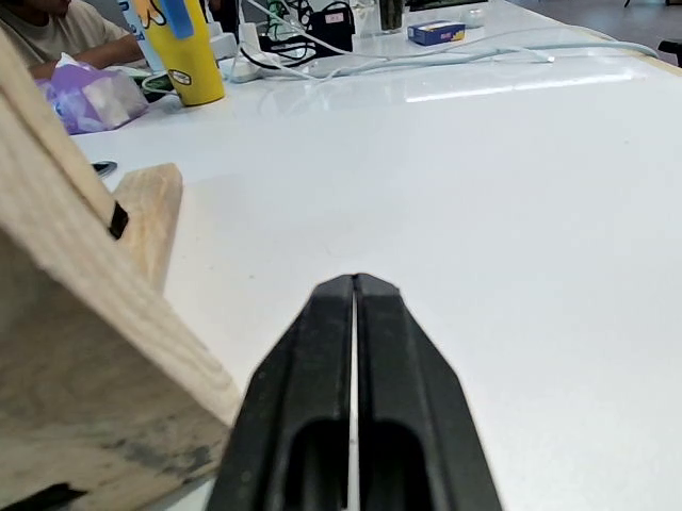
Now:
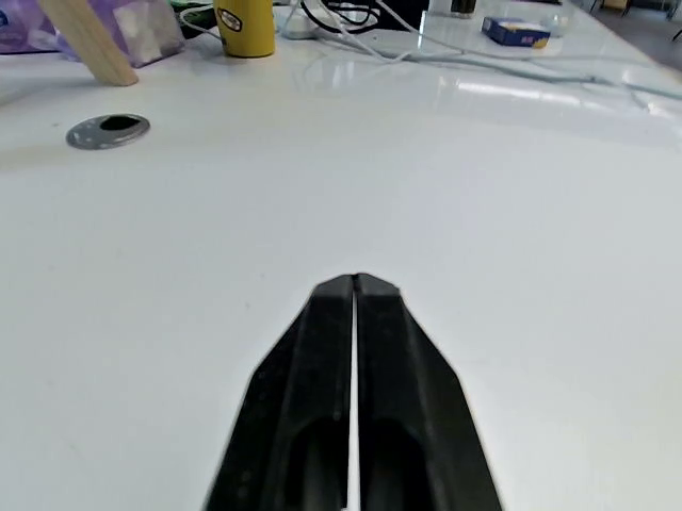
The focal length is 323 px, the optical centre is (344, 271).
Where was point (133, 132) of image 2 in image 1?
[106, 173]
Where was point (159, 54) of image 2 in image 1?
[127, 118]
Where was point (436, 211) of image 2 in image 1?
[350, 174]
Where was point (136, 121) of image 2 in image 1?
[106, 165]
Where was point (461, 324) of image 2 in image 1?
[361, 241]
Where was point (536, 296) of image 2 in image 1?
[425, 212]
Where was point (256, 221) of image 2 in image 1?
[202, 210]
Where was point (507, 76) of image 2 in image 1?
[426, 67]
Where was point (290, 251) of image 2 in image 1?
[228, 223]
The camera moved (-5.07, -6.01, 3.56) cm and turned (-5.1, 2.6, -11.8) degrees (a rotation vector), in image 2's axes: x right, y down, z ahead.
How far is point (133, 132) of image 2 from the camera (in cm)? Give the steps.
Same point in image 1: (106, 173)
Lens distortion: small
Without the rotation = (106, 173) rotated by (5.1, -2.6, 11.8) degrees = (103, 84)
Parallax in y = 84 - 132 = -48 px
Pixels from centre = 84 - 271 = -187 px
Depth = (focal length * move down - pixels from centre * move ahead) / parallax = (323 * (-6.01) - (-187) * 3.56) / (-48) = (-1941.23 - (-665.72)) / (-48) = -1275.51 / (-48) = 26.6 cm
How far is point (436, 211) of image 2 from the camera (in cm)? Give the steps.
Same point in image 1: (350, 174)
Lens distortion: small
Without the rotation = (350, 174) rotated by (5.1, -2.6, 11.8) degrees = (359, 144)
Parallax in x = 359 - 436 = -77 px
Pixels from centre = 359 - 344 = 15 px
Depth = (focal length * move right - pixels from centre * move ahead) / parallax = (323 * (-5.07) - 15 * 3.56) / (-77) = (-1637.61 - 53.4) / (-77) = -1691.01 / (-77) = 22.0 cm
